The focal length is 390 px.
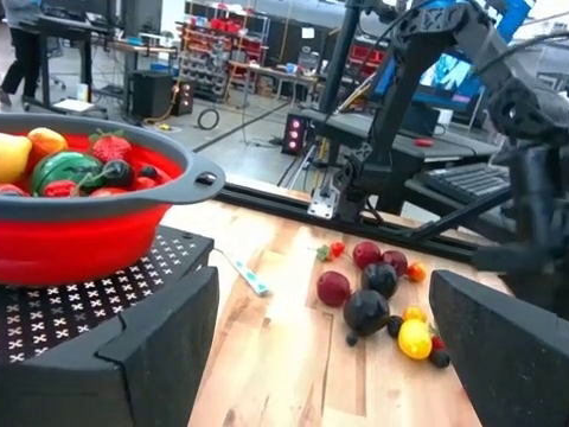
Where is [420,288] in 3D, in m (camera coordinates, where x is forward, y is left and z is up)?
(0.617, -0.221, -0.122)

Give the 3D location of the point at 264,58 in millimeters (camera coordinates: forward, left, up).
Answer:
(4507, 226, 1811)

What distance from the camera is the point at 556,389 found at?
0.204ft

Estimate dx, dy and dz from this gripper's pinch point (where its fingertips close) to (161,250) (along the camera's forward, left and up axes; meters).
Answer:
(0.209, 0.113, -0.011)

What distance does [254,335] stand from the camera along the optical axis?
456 millimetres

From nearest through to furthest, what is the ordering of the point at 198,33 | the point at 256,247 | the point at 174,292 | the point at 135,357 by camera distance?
the point at 135,357 → the point at 174,292 → the point at 256,247 → the point at 198,33

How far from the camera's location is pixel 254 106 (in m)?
4.551

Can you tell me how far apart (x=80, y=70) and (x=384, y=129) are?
383.2 centimetres

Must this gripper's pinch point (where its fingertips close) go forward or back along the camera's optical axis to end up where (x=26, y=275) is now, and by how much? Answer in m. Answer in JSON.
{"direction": "forward", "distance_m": 0.120}

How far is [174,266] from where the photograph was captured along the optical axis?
30.5cm

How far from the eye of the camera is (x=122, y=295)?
0.260 m

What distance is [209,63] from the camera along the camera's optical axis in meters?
4.380

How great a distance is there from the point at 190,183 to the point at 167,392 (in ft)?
0.661

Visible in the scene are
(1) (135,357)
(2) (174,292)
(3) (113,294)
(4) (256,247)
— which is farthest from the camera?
(4) (256,247)

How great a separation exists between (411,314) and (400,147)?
0.580 meters

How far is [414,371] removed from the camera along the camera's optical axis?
1.465 feet

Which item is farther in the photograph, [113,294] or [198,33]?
[198,33]

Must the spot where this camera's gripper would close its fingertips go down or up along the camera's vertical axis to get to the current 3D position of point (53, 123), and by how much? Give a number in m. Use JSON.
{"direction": "up", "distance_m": 0.101}

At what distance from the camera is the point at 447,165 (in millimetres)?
1006

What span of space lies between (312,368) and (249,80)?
4532 mm

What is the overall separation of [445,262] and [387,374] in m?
0.339

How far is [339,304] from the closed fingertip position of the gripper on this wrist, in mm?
440

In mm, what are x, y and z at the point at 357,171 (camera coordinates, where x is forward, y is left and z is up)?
(701, -134, 77)

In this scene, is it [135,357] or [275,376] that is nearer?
[135,357]

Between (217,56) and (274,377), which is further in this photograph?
(217,56)

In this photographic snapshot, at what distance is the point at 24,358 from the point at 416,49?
602 mm

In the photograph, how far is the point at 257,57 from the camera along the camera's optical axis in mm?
4489
